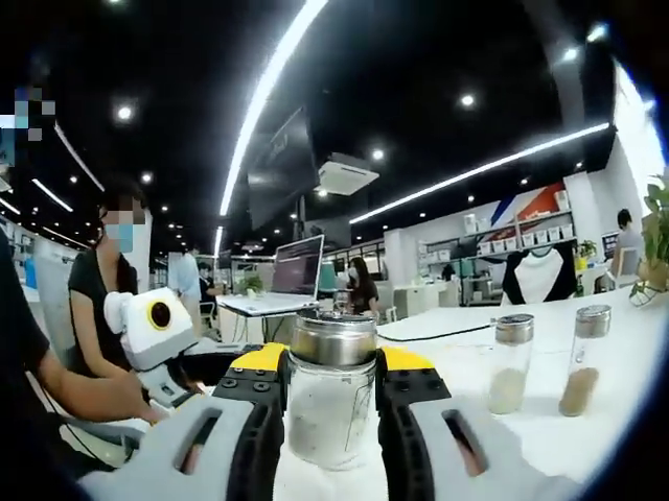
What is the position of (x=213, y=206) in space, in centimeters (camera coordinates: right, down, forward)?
(-277.9, -104.0, 461.5)

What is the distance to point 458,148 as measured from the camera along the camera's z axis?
9.714ft

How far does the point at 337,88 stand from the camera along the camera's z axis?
6.526 feet

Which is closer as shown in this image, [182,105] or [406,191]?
[182,105]

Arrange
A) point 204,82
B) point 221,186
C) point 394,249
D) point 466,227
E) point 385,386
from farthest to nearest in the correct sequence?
point 394,249, point 466,227, point 221,186, point 204,82, point 385,386

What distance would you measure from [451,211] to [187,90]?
612.7 centimetres

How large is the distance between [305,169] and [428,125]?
2775 millimetres

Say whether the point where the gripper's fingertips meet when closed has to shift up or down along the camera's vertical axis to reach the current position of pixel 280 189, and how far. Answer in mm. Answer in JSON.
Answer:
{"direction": "up", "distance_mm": 294}

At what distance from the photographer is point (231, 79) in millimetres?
1623

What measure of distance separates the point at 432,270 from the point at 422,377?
5.856 m

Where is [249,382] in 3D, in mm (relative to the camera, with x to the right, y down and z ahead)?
(-31, 50, 68)

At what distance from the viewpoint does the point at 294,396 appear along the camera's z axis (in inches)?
3.61

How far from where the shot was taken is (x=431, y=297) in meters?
3.216

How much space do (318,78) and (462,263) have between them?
353.2cm

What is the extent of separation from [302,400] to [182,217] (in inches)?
252.43

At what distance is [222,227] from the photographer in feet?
17.862

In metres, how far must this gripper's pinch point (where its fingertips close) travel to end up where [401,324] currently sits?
0.778

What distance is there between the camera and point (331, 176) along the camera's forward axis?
325.8cm

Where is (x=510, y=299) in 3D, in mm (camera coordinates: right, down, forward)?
(917, 251, 839)

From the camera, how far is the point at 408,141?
9.677 ft

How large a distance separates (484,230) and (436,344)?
16.561ft

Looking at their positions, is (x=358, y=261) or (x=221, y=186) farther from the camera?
(x=221, y=186)

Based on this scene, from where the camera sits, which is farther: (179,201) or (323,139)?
(179,201)

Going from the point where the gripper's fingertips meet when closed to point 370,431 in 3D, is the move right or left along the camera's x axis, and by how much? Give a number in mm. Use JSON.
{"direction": "right", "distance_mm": 34}

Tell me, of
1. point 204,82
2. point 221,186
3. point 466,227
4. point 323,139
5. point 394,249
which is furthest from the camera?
point 394,249

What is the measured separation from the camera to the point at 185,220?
203.40 inches

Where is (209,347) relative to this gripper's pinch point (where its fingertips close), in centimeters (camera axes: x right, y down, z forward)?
(-12.9, 3.8, 4.7)
